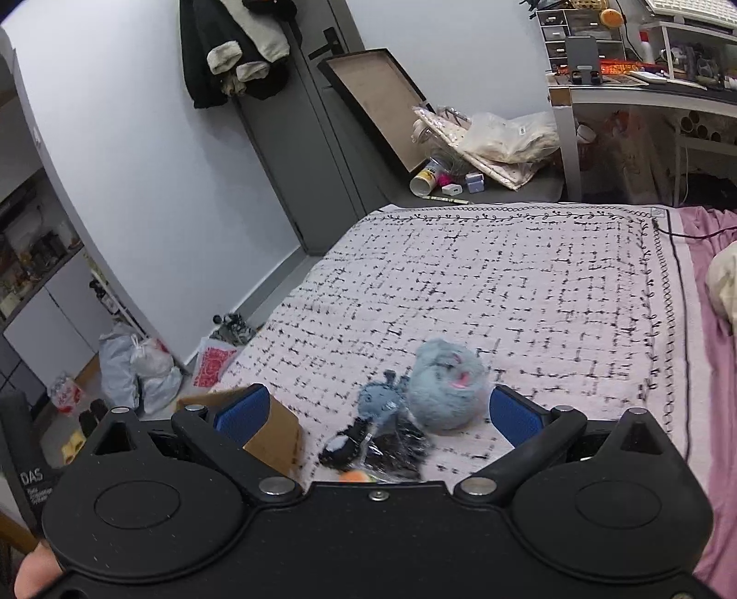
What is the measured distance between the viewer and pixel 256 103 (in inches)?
51.77

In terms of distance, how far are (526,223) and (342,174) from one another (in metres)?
1.028

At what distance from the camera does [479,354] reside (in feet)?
1.262

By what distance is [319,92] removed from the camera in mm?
1152

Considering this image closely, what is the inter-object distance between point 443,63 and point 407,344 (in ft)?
3.090

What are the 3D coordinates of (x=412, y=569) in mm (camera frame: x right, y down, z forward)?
(5, 38, 38)

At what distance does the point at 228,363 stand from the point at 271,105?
3.618 ft

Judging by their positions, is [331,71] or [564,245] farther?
[331,71]

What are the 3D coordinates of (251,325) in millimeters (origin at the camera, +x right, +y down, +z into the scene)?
(-584, 99, 1506)

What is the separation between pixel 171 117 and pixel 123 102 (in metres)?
0.243

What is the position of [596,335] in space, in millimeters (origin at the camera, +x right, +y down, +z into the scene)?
(244, 35, 329)

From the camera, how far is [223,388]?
1.654 feet

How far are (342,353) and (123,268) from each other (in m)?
1.121

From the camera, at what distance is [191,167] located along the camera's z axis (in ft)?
4.083

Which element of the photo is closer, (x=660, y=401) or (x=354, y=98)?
(x=660, y=401)

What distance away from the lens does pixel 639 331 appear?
1.006 ft

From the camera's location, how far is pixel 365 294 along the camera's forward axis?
0.568 meters

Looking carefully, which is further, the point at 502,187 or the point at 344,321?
the point at 502,187

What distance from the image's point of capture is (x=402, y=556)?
0.133 ft

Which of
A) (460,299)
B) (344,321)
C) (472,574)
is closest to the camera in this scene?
(472,574)

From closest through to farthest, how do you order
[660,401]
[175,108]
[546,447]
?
[546,447], [660,401], [175,108]

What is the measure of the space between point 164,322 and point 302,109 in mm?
1057

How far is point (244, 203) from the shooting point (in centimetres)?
150.8
